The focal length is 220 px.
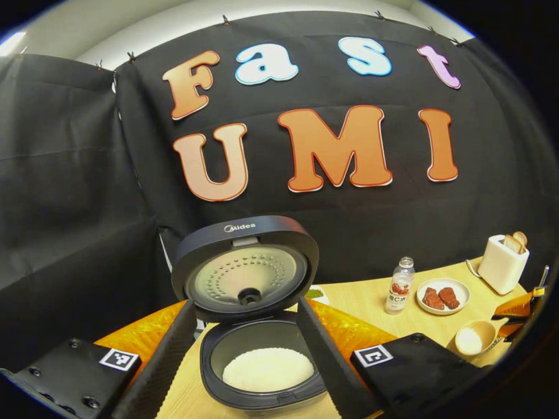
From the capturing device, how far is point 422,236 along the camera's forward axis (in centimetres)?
69.3

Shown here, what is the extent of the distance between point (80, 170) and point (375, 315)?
114.5cm

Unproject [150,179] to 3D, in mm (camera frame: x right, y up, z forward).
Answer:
(-581, 160, 837)

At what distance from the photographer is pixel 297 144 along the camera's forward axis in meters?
0.684

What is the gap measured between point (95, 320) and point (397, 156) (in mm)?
1224

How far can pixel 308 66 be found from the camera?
60.6cm

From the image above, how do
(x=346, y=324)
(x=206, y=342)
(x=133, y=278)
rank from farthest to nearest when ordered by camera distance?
(x=133, y=278), (x=206, y=342), (x=346, y=324)

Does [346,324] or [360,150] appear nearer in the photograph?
[346,324]

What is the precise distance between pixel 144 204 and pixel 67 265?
507mm

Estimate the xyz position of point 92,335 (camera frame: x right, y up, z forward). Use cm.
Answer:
(-60.9, -50.0, 38.7)

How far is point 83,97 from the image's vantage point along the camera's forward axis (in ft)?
1.671

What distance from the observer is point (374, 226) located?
71.9cm

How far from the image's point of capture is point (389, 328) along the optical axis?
1.525 ft

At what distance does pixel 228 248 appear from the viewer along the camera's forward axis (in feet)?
0.829

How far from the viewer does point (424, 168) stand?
640 mm

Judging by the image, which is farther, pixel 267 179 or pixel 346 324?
pixel 267 179

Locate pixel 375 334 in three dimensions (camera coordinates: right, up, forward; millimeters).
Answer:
(56, -75, 88)

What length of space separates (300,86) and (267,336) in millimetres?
836

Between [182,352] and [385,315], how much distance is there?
643mm

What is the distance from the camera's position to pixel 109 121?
684 mm

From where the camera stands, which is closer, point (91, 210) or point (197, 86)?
point (91, 210)

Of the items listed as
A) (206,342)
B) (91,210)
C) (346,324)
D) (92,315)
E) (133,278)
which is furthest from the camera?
(133,278)

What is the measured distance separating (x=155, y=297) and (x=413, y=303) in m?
1.064
